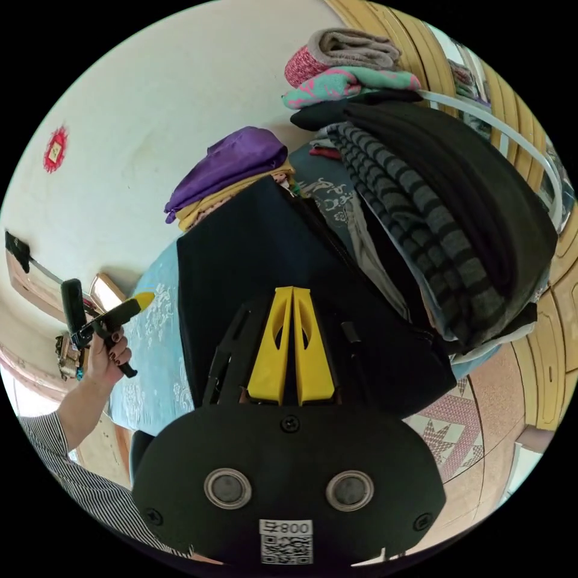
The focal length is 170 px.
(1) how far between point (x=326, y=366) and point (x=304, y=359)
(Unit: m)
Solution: Straight line: 0.010 metres.
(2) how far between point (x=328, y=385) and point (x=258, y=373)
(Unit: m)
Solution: Straight line: 0.029 metres.
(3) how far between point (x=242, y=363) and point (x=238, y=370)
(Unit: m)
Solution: Straight line: 0.004 metres.
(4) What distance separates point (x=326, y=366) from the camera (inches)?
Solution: Maybe 2.7 inches.
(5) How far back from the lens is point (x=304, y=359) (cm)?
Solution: I'd say 7.2 centimetres.
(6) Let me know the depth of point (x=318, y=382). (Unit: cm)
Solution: Close to 6.4 centimetres.
